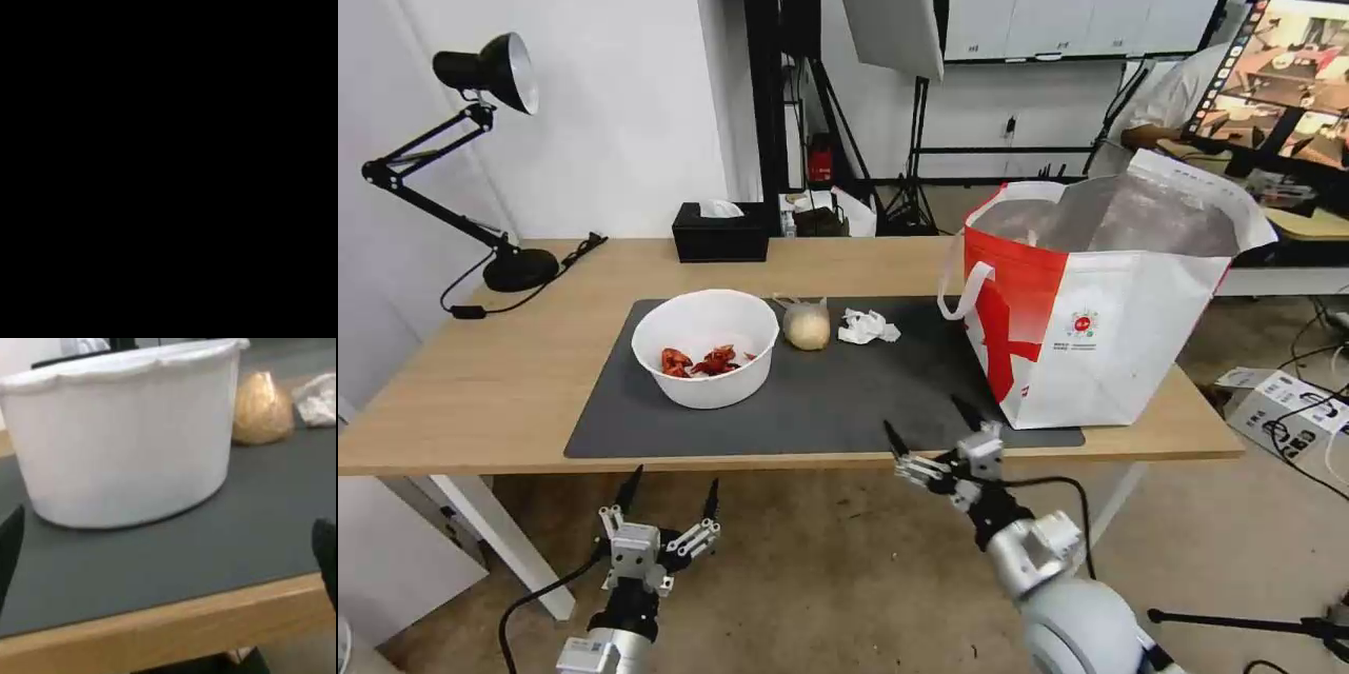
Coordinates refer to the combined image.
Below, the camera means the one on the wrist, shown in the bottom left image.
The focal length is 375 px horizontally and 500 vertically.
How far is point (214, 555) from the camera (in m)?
0.241
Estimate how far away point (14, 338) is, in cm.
76.0
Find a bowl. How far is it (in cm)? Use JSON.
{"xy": [124, 440], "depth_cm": 25.6}
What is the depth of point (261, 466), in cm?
36.0
